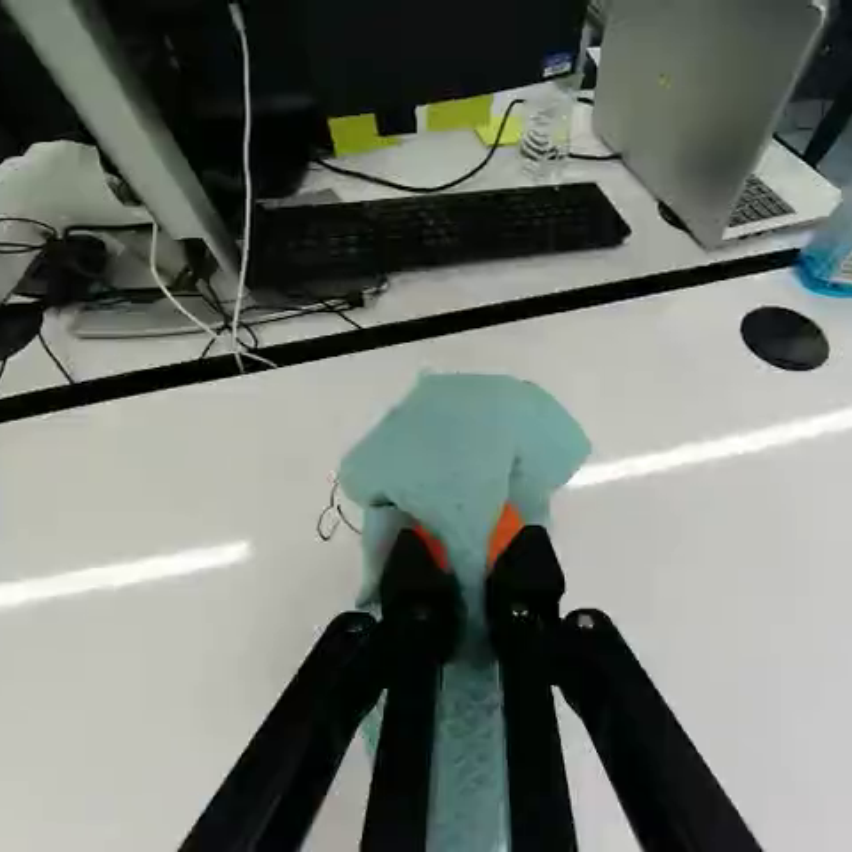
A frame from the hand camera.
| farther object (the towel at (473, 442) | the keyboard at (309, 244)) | keyboard |
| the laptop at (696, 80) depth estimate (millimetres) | 450 |
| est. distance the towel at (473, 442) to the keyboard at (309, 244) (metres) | 0.451 |
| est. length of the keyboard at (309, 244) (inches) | 17.2 |
